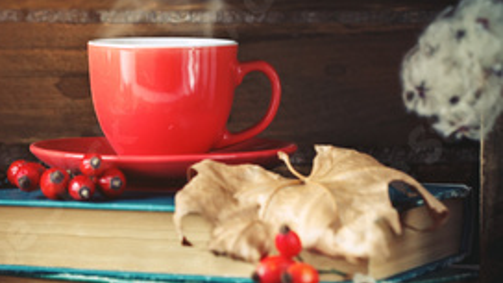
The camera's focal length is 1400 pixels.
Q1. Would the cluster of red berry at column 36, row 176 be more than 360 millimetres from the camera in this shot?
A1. Yep

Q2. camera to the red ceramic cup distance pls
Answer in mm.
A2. 718 millimetres

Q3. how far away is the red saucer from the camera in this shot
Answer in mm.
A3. 686 millimetres

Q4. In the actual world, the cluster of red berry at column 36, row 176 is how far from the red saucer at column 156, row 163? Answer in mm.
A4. 67 millimetres

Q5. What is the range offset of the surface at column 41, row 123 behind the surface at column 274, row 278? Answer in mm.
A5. 228 millimetres

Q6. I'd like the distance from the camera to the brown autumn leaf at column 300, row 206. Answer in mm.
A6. 635 millimetres

